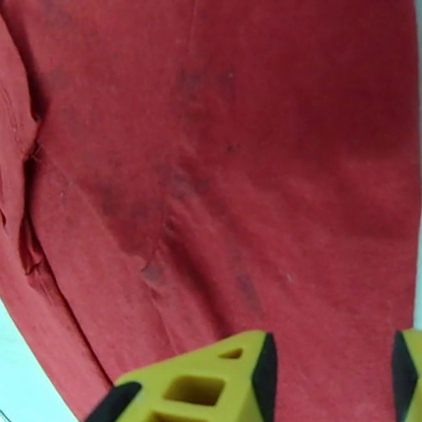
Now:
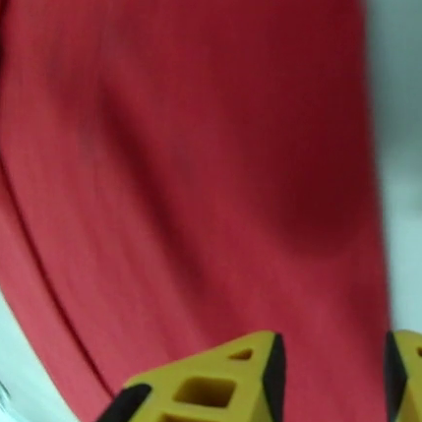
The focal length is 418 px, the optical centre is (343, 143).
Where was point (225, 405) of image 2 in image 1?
on the gripper
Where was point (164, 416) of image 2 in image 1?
on the gripper
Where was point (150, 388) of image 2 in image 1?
on the gripper
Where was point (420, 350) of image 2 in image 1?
on the gripper
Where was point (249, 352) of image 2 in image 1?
on the gripper
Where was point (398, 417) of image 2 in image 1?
on the gripper
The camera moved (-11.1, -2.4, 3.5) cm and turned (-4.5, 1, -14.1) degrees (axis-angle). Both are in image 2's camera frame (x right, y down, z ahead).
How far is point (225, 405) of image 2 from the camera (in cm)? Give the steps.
In image 1: it moves with the camera, so can't triangulate
Depth by eye ≈ 7.0 cm
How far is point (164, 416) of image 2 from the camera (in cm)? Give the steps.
In image 1: it moves with the camera, so can't triangulate
Depth by eye ≈ 5.2 cm
